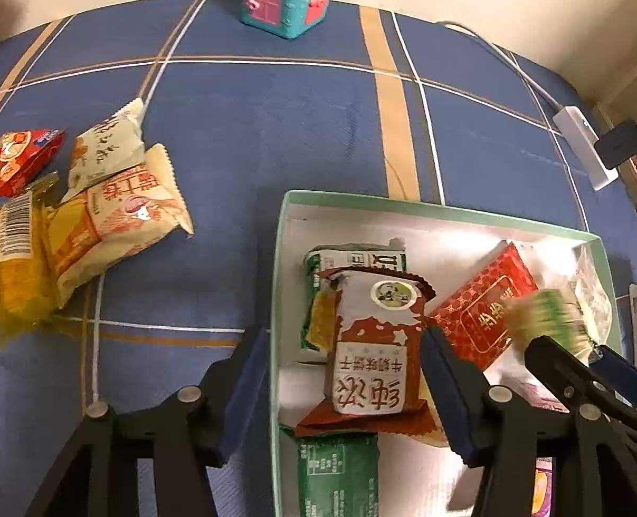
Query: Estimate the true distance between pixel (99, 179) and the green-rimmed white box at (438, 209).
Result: roughly 213 millimeters
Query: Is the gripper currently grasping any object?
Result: No, the black jaws are spread apart and do not appear to be grasping anything.
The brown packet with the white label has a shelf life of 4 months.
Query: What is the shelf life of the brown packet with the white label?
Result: 4 months.
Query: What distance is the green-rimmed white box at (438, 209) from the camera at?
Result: roughly 195 millimeters
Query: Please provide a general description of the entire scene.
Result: A white container with a pale green rim holds several packaged items in brown, red, green and other colours, and it rests on a blue cloth with white and tan stripes. More packets lie together on the cloth to the left, and a white power strip with a black plug is at the upper right. The black jaws of a gripper extend into view from the lower edge.
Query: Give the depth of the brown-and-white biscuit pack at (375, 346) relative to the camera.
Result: roughly 135 millimeters
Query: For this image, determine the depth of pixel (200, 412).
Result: roughly 74 millimeters
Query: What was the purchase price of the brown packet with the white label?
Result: The purchase price of the brown packet cannot be determined from the photo.
